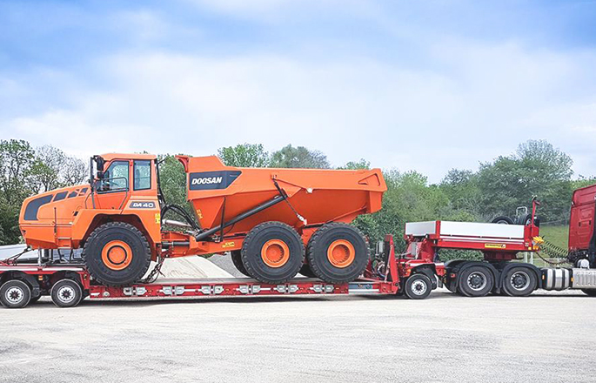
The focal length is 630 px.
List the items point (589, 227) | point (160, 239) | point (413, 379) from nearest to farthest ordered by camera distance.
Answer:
1. point (413, 379)
2. point (160, 239)
3. point (589, 227)

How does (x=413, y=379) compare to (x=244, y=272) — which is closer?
(x=413, y=379)

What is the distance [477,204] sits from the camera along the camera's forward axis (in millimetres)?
61704

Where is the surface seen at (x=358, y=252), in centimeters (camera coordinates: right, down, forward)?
(164, 168, 1732)

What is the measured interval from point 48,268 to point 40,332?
16.9 feet

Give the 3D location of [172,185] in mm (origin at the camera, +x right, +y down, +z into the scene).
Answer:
(-8628, -379, 43720)

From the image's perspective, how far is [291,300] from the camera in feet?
58.7

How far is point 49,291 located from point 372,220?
27.5 meters

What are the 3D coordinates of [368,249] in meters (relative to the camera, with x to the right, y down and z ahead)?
(1.94, 1.60, 17.47)

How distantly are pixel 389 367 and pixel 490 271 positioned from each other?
39.7 ft

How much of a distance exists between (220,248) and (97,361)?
891 cm

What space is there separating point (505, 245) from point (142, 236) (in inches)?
419

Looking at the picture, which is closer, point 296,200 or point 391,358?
point 391,358

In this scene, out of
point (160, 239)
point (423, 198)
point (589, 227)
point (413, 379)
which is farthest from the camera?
point (423, 198)

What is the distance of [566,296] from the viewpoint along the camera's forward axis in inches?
795

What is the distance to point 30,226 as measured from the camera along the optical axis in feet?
53.4

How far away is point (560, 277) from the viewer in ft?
64.1

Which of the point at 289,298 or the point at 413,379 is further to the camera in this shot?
the point at 289,298

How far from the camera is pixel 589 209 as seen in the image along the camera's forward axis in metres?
20.1

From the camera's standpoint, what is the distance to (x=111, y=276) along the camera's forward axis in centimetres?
1572

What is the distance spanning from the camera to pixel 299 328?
1144cm

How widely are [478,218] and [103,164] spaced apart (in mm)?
39333

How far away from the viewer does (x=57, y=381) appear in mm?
7234
